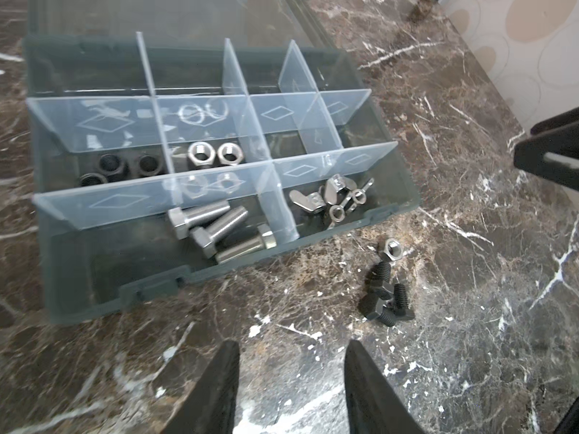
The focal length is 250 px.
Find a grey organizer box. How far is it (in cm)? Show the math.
Pixel: (114, 258)
Opposite edges: (36, 205), (366, 89)
Span in pixels = √((366 − 36)² + (205 − 89)²) = 350 px
Physical span ≈ 28.6 cm
Depth = focal length × physical span ÷ span in pixels = 250 × 28.6 ÷ 350 = 20.4 cm
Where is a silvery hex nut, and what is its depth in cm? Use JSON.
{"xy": [201, 151], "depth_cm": 23.5}
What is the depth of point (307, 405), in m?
0.198
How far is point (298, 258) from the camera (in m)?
0.238
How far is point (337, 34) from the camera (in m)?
0.386
